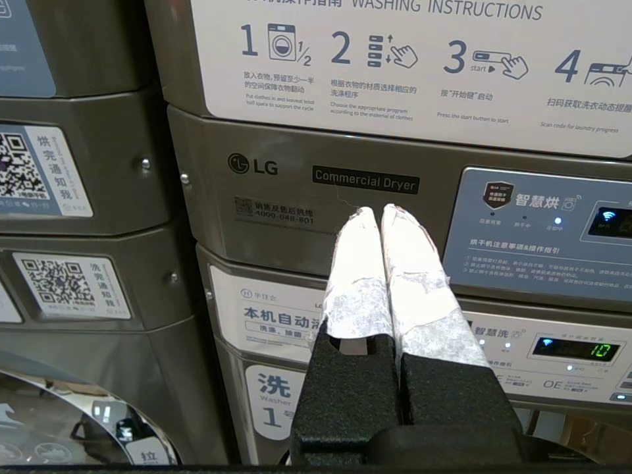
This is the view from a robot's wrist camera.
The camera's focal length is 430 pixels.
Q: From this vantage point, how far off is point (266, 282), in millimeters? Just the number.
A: 391
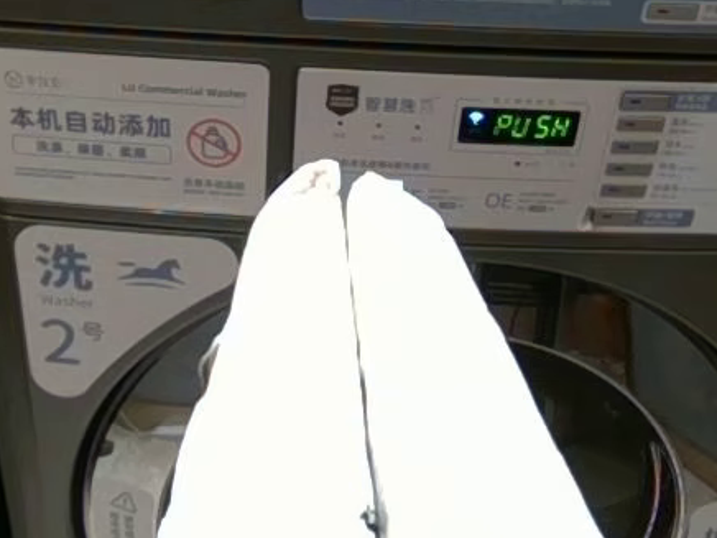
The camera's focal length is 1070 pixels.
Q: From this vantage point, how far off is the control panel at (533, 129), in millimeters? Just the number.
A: 651
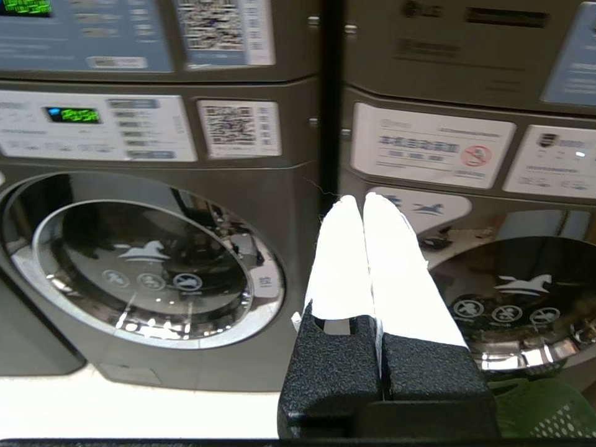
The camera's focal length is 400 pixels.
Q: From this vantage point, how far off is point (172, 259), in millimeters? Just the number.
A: 793
